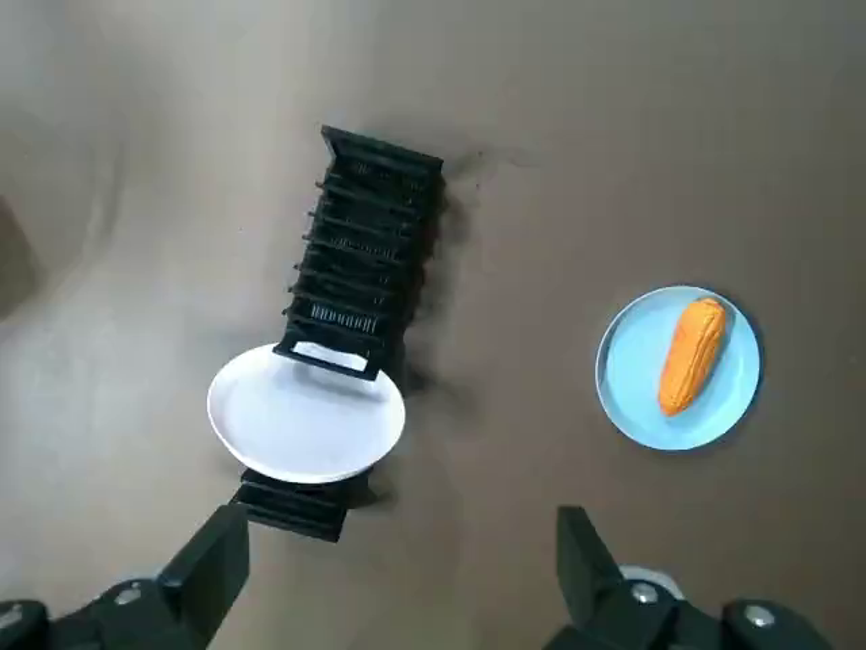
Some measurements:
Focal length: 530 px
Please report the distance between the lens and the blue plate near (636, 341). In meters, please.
About 0.587 meters
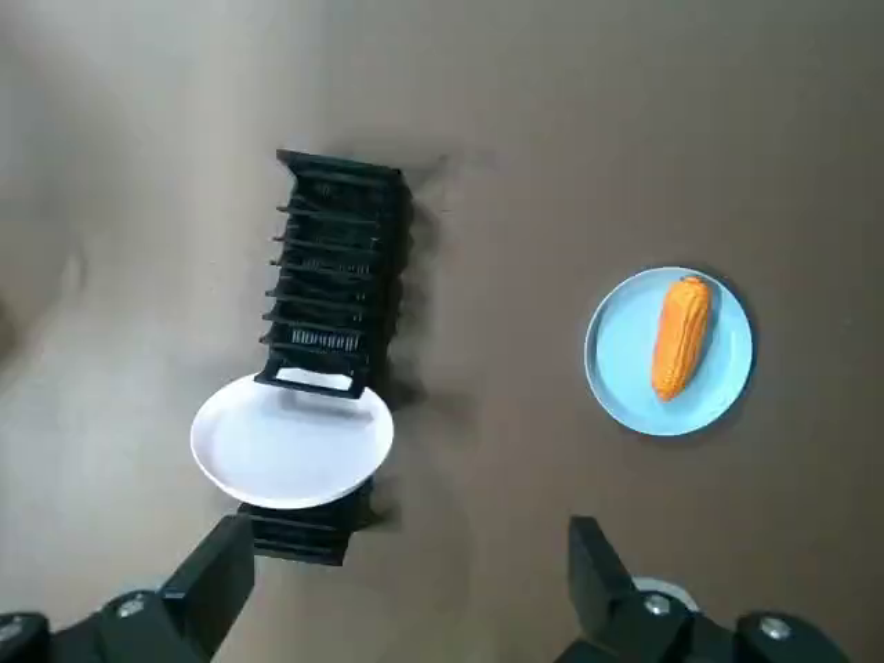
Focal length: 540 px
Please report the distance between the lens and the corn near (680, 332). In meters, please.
About 0.554 meters
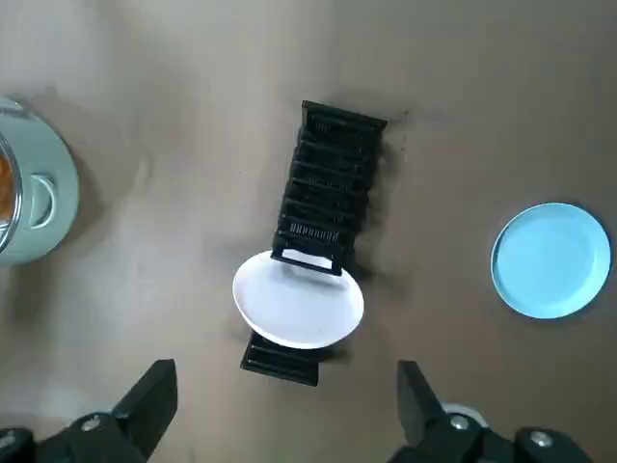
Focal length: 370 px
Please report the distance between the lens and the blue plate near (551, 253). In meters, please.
About 0.588 meters
